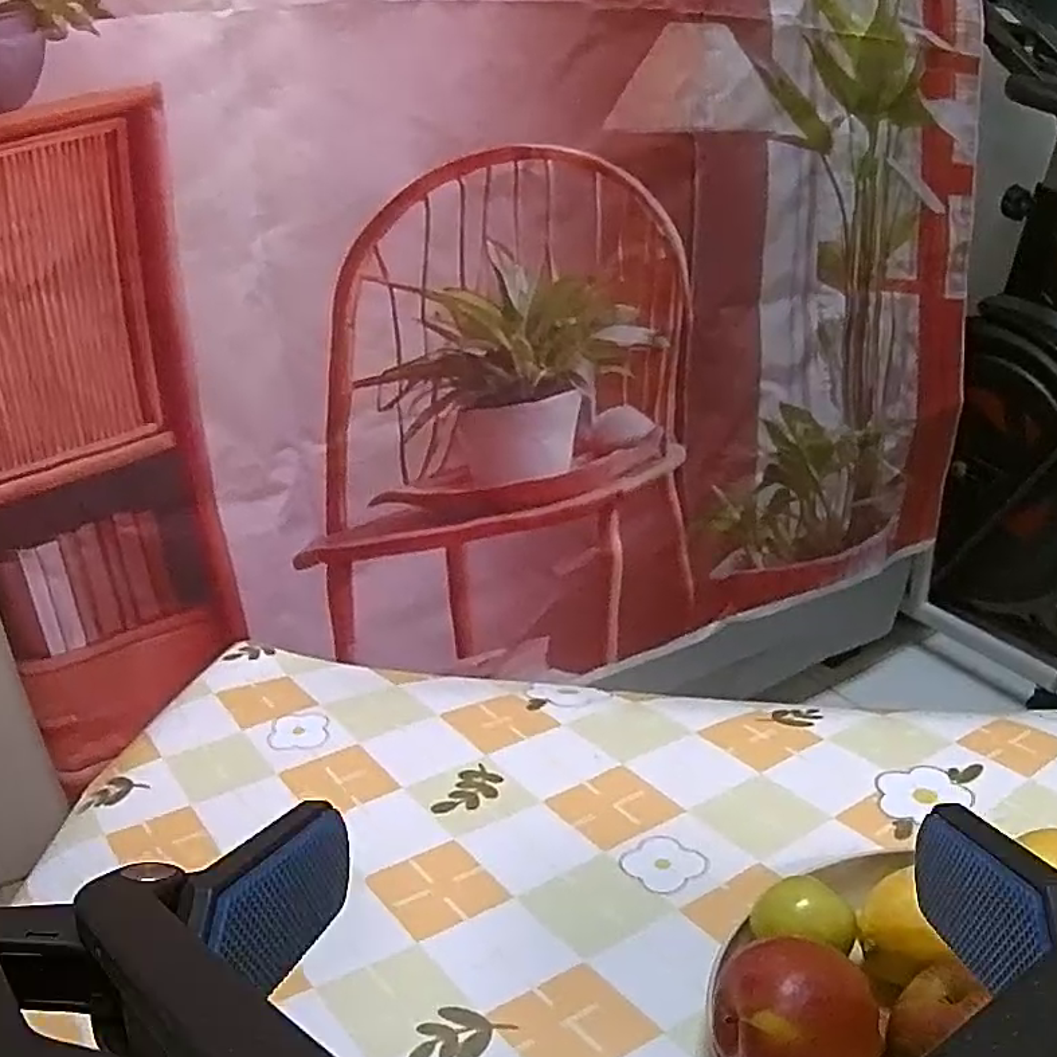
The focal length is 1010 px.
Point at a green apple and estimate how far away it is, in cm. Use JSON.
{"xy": [807, 905], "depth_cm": 40.9}
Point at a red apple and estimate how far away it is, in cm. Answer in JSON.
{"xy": [799, 1026], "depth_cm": 32.9}
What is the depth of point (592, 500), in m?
1.09
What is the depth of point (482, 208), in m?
0.88
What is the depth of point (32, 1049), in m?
0.06
